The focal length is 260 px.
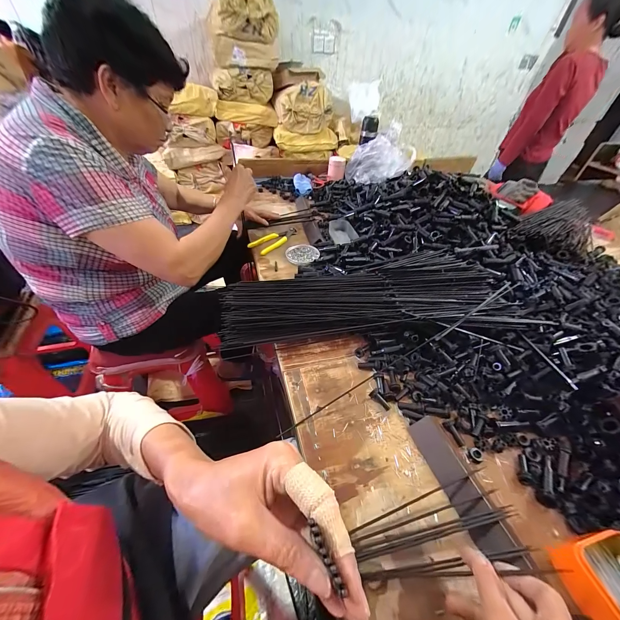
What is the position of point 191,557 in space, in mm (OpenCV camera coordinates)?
(-166, 346, 369)

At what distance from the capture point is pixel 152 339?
0.756 metres

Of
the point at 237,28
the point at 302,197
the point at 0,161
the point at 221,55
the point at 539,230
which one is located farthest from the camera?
the point at 221,55

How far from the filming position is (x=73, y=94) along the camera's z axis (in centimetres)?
51.5

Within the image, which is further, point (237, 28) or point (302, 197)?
point (237, 28)

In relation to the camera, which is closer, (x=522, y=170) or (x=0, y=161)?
(x=0, y=161)

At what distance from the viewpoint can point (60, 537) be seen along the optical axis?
18.6 centimetres

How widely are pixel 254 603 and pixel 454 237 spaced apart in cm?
117.0

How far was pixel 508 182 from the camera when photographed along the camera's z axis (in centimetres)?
105.5

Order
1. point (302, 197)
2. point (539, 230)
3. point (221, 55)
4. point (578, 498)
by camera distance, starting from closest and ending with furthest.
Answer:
1. point (578, 498)
2. point (539, 230)
3. point (302, 197)
4. point (221, 55)

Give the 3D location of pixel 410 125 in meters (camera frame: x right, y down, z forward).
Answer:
(0.841, -1.549, 2.213)

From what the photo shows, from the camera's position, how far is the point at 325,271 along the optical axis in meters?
0.657

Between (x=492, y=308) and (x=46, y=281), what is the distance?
93.8 cm

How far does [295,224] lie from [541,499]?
30.68 inches

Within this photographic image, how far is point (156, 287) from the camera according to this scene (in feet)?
2.277

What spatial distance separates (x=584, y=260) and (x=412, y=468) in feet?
2.404

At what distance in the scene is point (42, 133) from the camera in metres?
0.443

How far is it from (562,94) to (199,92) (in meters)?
2.089

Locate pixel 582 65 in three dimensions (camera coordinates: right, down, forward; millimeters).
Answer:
(1194, -1068, 1153)

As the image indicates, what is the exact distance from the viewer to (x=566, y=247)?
70.4 cm

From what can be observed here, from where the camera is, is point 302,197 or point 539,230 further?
point 302,197

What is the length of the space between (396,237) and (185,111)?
5.799ft

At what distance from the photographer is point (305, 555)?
0.539ft
